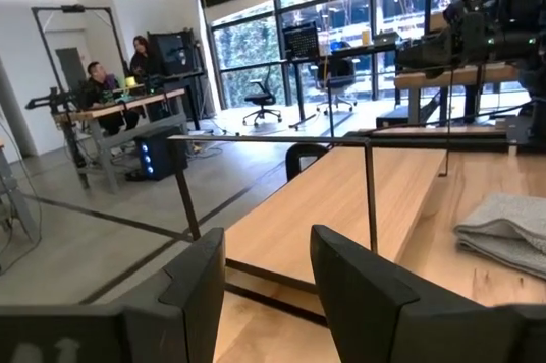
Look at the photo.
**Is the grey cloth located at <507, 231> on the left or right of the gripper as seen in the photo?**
Right

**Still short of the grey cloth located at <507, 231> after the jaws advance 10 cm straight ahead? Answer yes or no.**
Yes

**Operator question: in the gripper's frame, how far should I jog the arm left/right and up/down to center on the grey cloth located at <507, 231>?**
Right 27.9 cm and down 11.2 cm

